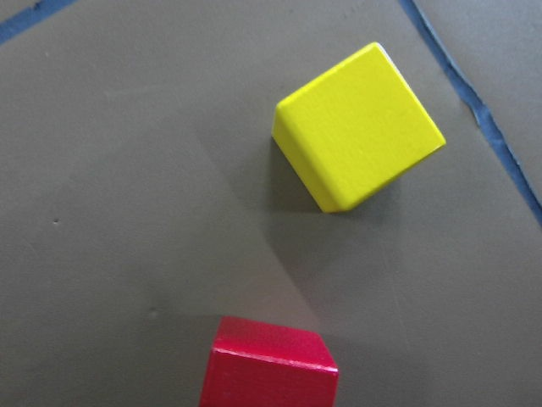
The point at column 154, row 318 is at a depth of 7.6 inches.
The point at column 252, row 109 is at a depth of 7.9 inches.
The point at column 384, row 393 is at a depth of 7.8 inches.
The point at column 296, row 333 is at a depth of 7.5 inches.
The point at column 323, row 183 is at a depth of 6.0 inches.
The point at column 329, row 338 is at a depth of 7.8 inches.
